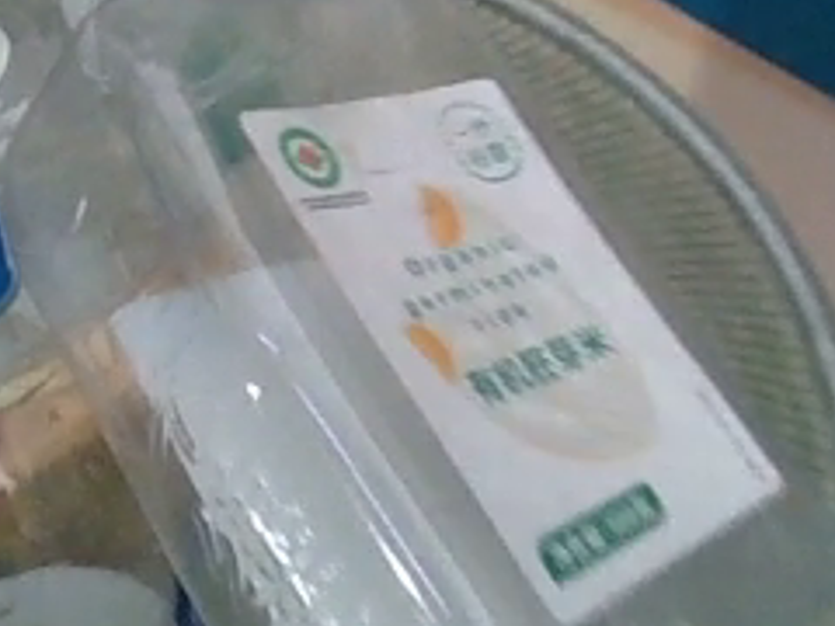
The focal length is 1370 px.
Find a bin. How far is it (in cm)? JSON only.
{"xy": [763, 279], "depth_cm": 27.2}
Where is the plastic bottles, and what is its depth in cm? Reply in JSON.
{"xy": [398, 401], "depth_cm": 19.4}
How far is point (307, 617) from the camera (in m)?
0.19
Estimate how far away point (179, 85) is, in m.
0.21
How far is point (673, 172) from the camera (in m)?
0.29
